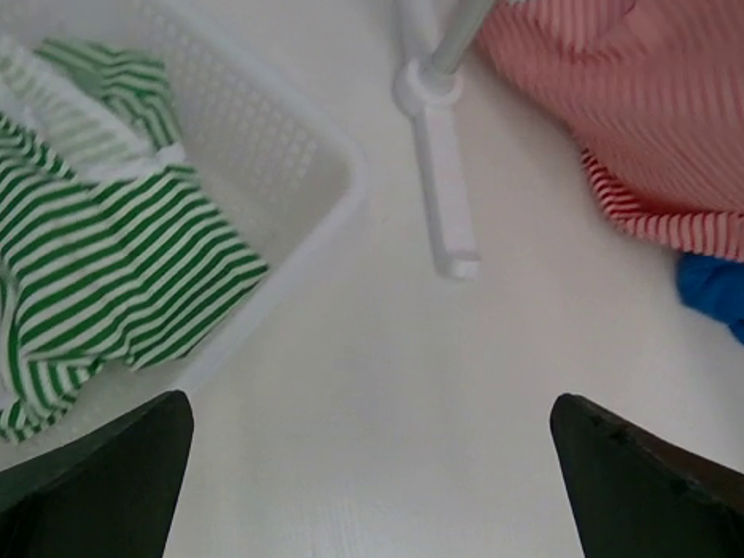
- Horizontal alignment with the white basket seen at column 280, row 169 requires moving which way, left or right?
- Left
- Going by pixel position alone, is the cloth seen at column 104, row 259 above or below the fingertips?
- Above
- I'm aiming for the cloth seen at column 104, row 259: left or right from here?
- Left
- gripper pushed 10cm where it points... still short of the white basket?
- Yep
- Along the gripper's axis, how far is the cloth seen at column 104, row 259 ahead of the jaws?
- 17.4cm
